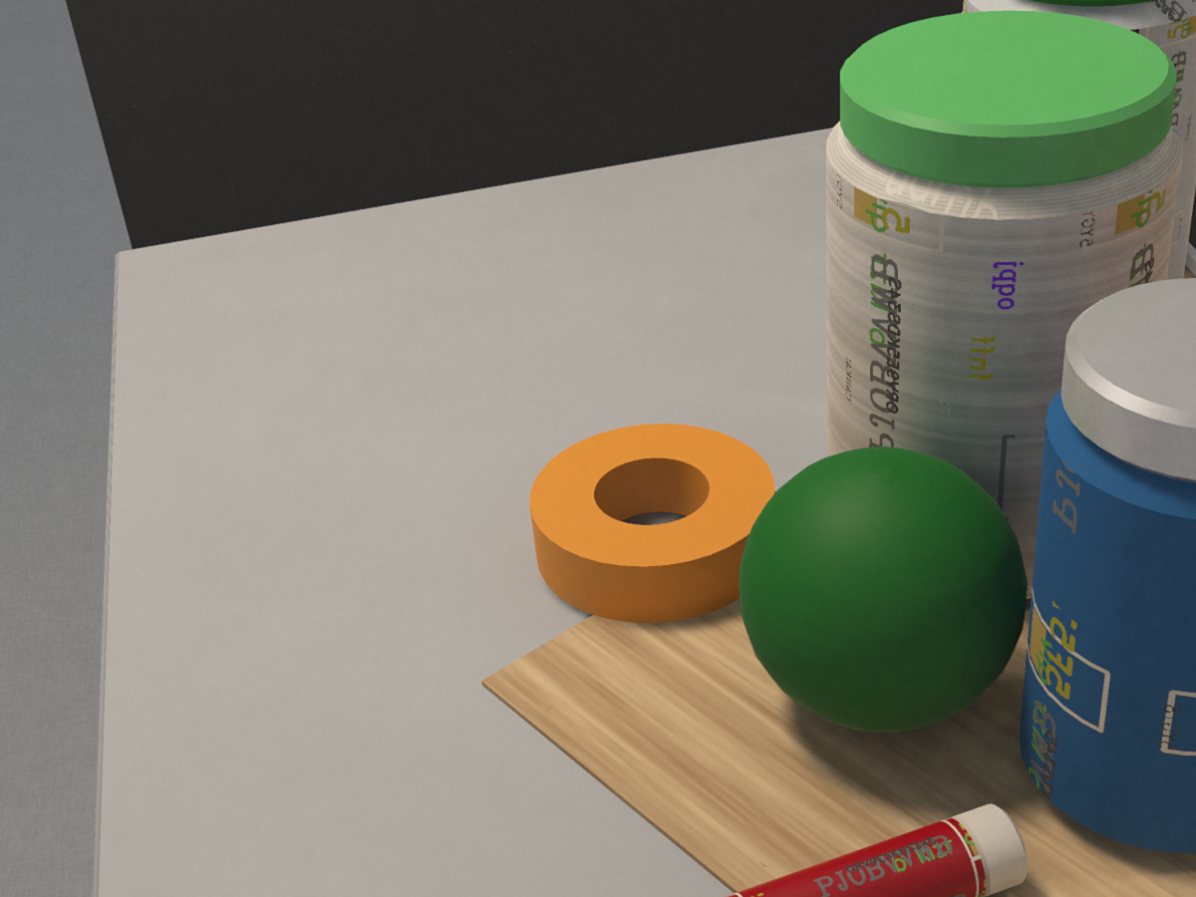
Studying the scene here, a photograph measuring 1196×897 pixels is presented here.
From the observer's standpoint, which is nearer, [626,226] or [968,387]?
[968,387]

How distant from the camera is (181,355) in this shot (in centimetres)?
57.6

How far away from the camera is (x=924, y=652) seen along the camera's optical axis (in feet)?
1.15

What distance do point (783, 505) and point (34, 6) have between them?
3249mm

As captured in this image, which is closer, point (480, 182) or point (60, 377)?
point (480, 182)

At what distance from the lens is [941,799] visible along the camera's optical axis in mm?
370

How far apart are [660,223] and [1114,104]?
290 millimetres

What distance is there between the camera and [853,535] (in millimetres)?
354

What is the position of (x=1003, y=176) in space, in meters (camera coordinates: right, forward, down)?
(0.089, 0.357, -0.060)

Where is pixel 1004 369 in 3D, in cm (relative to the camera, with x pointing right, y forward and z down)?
(9.5, 38.0, -1.9)

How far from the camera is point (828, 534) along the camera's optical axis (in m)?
0.36

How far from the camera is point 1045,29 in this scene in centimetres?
39.8

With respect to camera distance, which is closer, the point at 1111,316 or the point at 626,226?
the point at 1111,316

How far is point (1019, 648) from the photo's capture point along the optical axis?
410mm

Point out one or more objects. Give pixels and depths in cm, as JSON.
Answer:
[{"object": "ball", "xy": [882, 589], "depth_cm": 34.9}]

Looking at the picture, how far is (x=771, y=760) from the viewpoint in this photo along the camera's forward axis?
385 millimetres

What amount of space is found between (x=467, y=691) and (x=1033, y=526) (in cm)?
14.9
